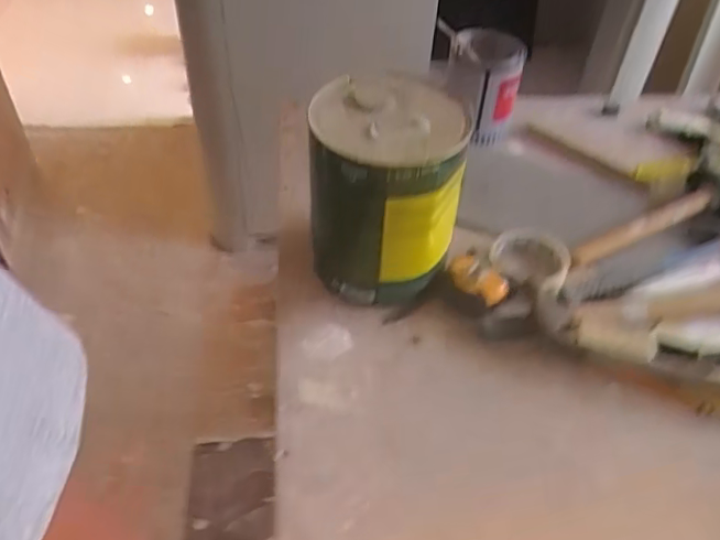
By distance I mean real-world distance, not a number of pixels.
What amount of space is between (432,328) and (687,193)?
0.427 m

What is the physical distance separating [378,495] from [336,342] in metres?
0.172

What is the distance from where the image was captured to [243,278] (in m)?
1.823

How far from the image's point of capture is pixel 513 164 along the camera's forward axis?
93.1 centimetres

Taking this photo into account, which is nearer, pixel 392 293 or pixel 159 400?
pixel 392 293

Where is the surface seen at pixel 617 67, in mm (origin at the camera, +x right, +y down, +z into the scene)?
(636, -500, 1582)

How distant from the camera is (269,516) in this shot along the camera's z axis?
134.4cm

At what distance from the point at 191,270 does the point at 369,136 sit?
51.18 inches

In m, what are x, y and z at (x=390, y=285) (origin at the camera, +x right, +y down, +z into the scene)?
(0.033, 0.018, 0.707)

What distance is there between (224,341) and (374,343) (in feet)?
3.351

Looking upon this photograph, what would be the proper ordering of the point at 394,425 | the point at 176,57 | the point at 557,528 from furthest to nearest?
the point at 176,57 > the point at 394,425 > the point at 557,528

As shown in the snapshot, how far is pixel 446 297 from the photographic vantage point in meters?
0.717

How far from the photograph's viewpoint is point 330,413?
2.068ft

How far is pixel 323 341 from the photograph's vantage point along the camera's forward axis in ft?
2.240

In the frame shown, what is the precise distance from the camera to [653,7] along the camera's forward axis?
1435 mm

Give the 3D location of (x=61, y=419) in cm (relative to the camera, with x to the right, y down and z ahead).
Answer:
(-11.2, 5.6, 23.9)

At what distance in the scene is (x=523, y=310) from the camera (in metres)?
0.703

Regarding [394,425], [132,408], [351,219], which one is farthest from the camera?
[132,408]

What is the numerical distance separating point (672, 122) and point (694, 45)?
70.2 centimetres

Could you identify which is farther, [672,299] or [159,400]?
[159,400]

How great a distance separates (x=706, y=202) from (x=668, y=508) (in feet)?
1.443

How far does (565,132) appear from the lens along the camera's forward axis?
0.965 meters

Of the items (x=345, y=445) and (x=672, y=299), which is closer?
(x=345, y=445)
